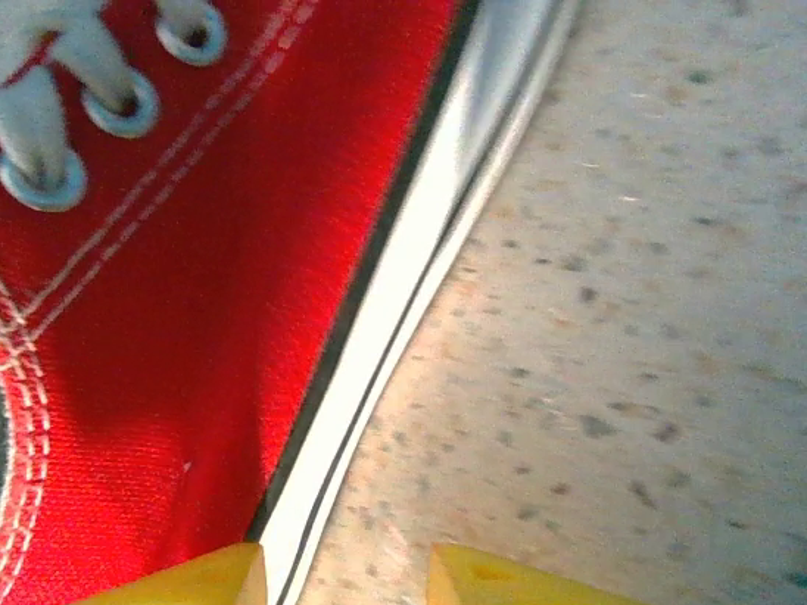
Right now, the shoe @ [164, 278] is 5.9 cm from the gripper tips.
